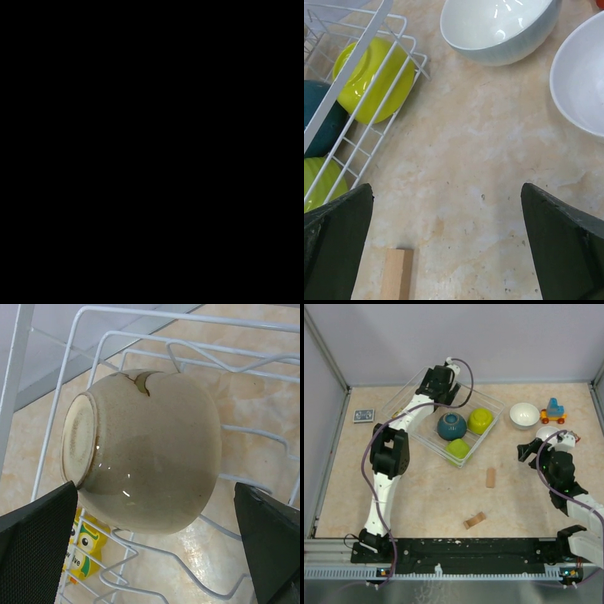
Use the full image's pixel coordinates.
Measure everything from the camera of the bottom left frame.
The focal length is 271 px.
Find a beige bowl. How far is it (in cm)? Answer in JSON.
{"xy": [148, 447], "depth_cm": 13.5}
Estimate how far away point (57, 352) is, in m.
0.30
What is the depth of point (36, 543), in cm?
9.8
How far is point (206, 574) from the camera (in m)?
0.24
